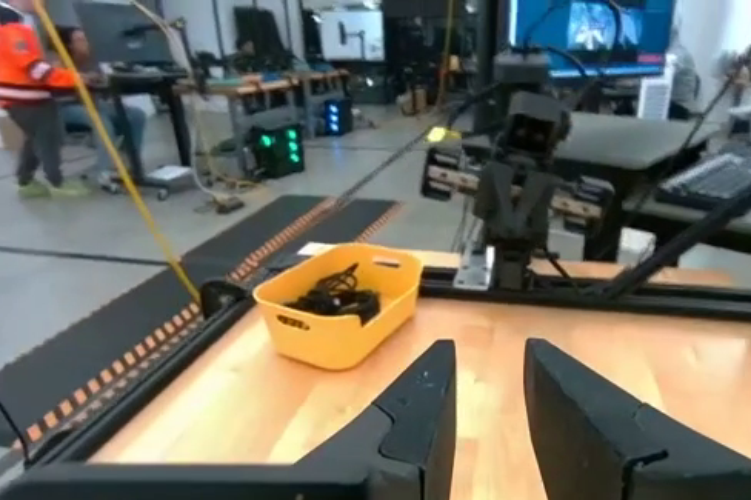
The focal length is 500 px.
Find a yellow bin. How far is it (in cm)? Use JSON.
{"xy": [325, 340], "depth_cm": 54.5}
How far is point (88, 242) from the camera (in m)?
3.17
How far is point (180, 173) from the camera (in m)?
4.11
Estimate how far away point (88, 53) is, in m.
3.48
